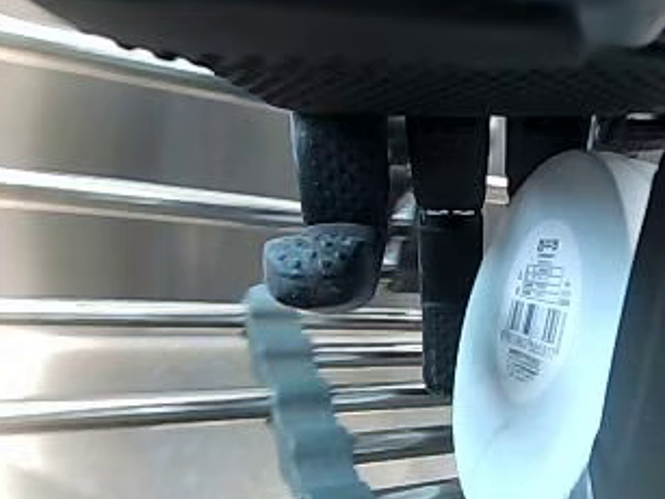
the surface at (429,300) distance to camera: 16.4cm
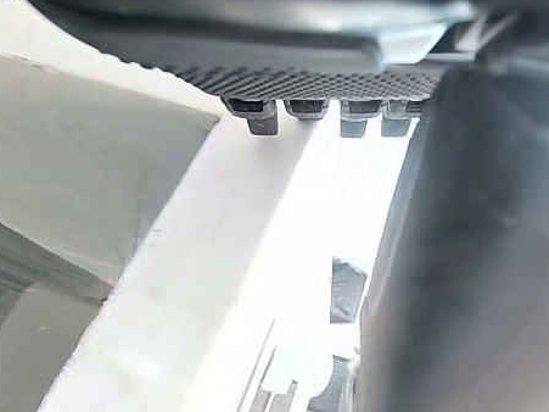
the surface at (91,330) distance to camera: 14.7cm
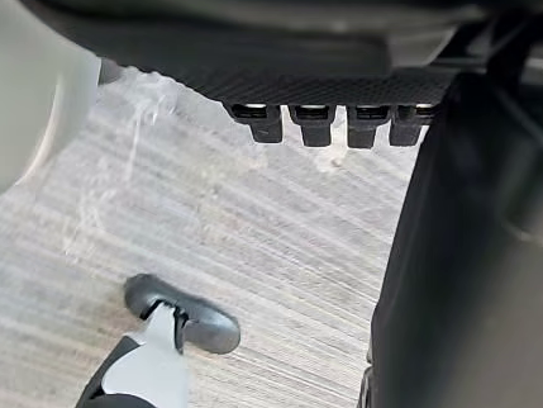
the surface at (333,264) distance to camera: 62.8cm
